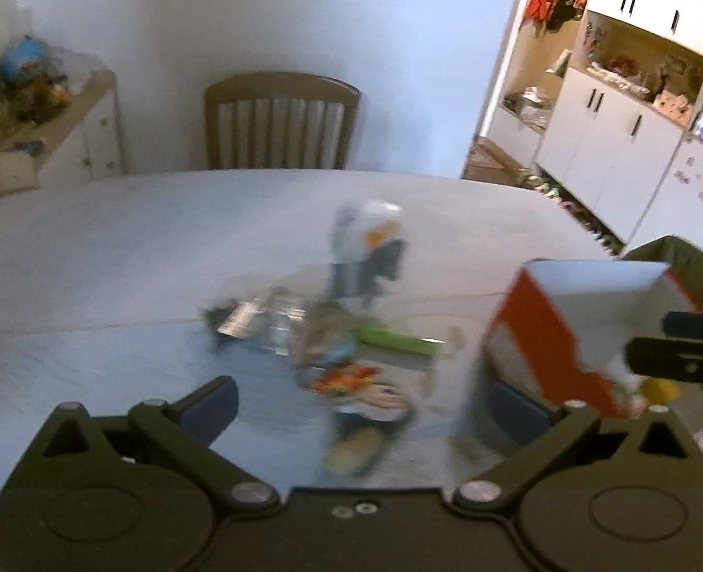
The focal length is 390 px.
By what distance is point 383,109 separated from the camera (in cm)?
119.7

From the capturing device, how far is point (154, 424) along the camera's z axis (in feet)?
0.264

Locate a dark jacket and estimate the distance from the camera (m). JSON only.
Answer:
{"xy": [689, 267], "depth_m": 0.667}

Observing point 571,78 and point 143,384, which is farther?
point 571,78

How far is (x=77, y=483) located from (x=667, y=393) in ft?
1.626

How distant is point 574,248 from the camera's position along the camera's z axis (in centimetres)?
56.3

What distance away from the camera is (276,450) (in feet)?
0.901

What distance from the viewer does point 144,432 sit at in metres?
0.077

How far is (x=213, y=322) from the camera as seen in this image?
332 millimetres

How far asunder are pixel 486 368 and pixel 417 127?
43.66 inches

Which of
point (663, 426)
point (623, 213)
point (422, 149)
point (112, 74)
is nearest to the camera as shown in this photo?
point (663, 426)

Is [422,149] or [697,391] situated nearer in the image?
[697,391]

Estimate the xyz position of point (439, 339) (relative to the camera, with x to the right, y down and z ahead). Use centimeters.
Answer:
(8.8, 5.3, 38.2)

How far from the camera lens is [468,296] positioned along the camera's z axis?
0.436 meters

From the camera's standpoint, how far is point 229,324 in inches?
12.28

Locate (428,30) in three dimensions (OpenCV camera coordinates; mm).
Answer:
(233, -806, 1029)

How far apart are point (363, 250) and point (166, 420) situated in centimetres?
25.5

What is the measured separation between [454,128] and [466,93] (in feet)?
0.466
